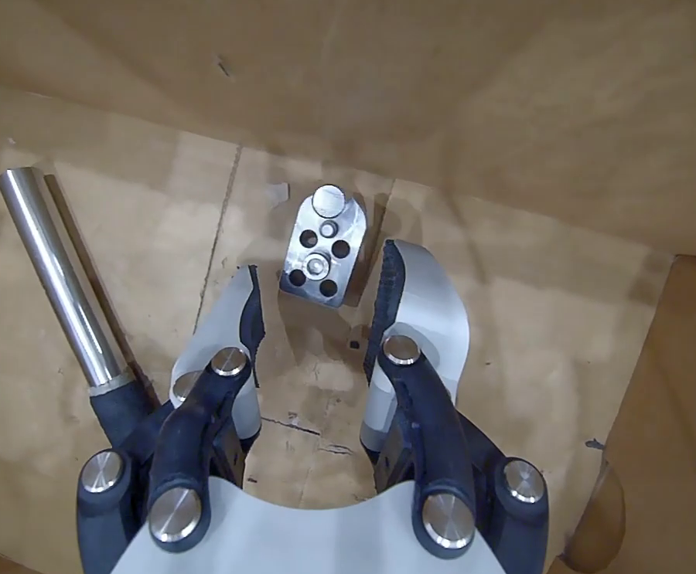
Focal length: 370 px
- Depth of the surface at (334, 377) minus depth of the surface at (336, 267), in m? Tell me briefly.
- 0.023m, approximately.
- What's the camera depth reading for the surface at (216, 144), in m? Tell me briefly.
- The depth is 0.139m.
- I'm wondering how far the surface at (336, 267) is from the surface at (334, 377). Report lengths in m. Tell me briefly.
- They're about 0.049m apart.
